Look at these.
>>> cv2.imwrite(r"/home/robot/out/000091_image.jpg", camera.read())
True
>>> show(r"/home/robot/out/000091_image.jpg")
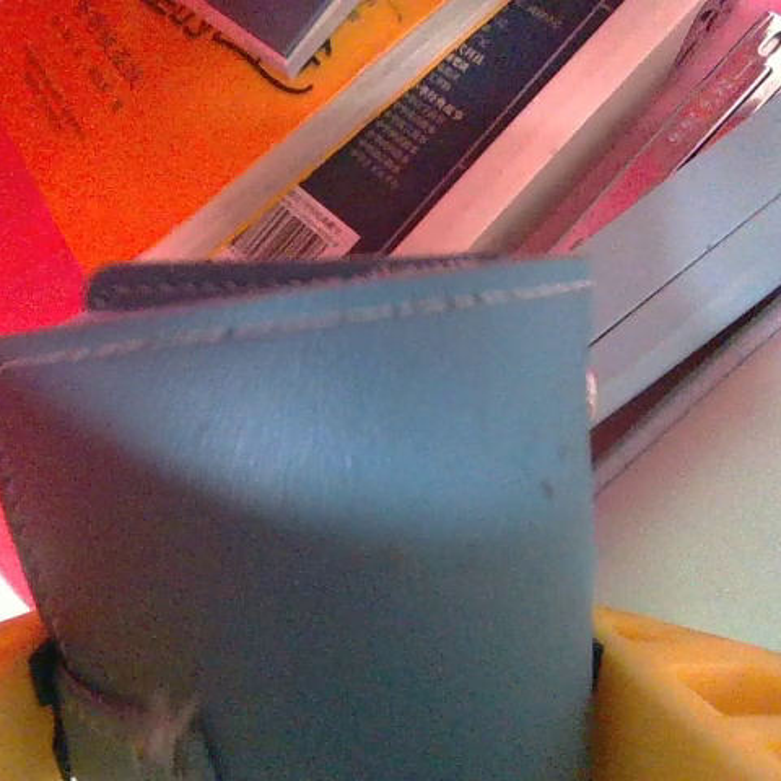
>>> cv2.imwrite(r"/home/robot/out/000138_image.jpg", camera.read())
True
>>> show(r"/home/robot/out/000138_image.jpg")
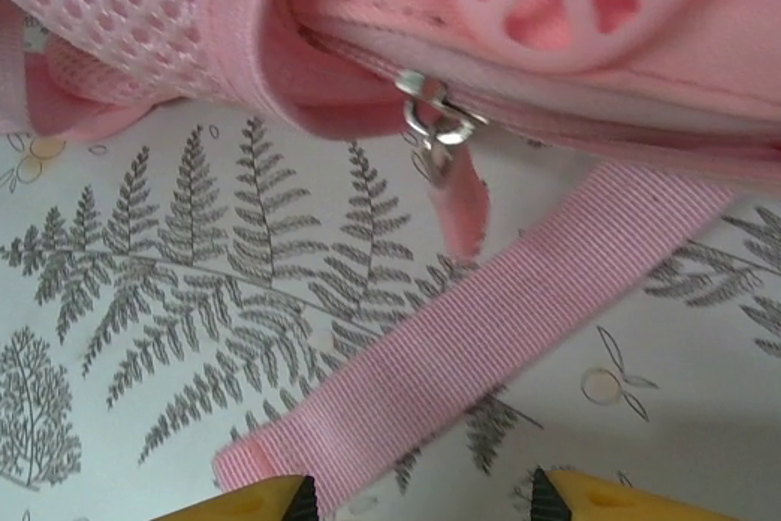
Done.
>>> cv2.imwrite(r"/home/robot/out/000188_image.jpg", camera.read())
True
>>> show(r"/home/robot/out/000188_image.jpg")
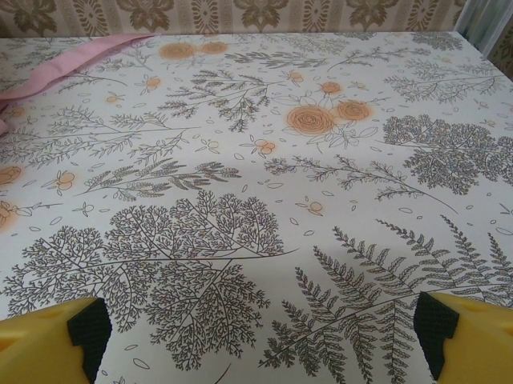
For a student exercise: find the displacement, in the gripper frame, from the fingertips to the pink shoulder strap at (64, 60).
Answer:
19.0 cm to the left, 6.0 cm up and 26.2 cm forward
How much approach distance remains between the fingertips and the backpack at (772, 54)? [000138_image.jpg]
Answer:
0.5 cm
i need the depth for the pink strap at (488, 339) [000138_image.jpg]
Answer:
13.9 cm
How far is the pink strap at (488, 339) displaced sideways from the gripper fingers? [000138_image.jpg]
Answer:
1.6 cm to the right
